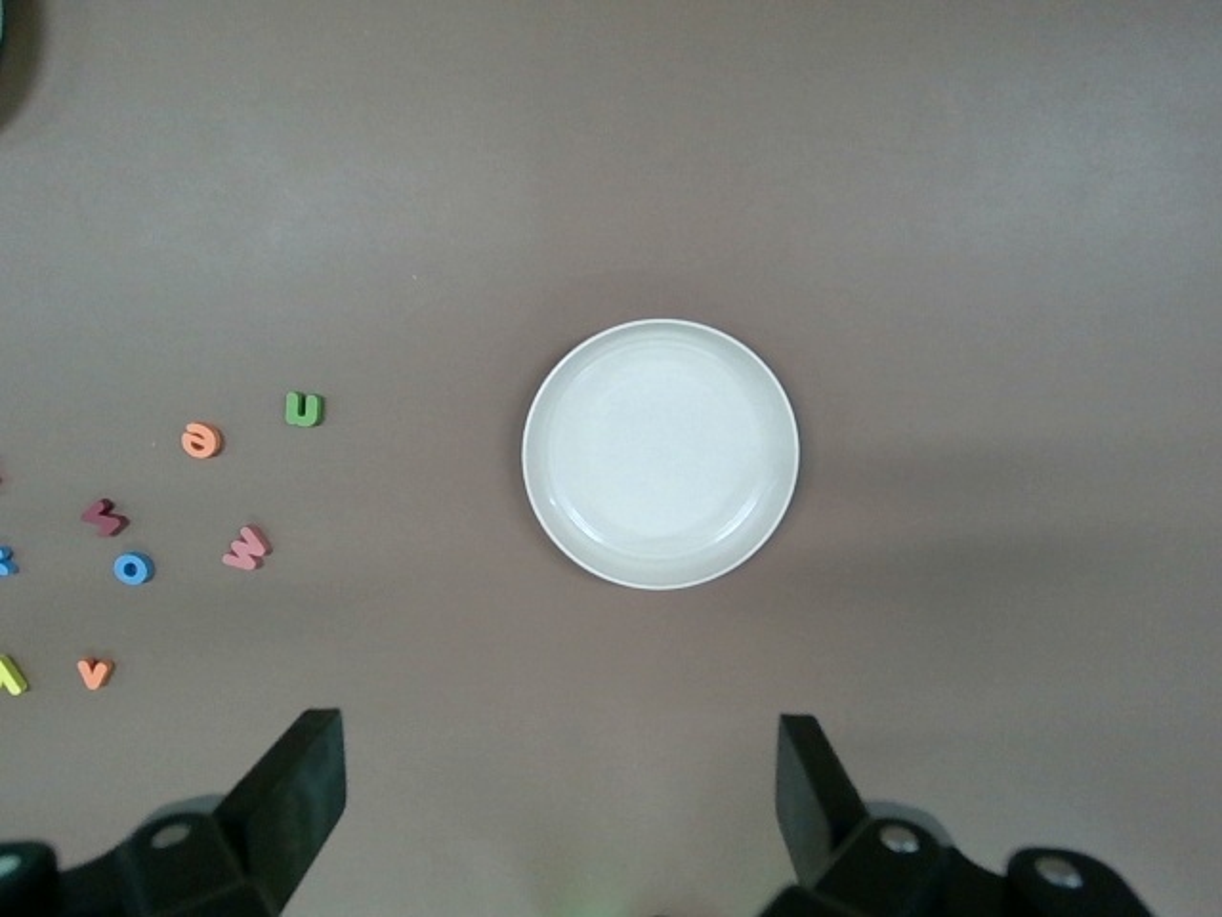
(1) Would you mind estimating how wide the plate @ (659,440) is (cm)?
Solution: 19.7
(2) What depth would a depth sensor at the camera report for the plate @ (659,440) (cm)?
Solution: 54.6
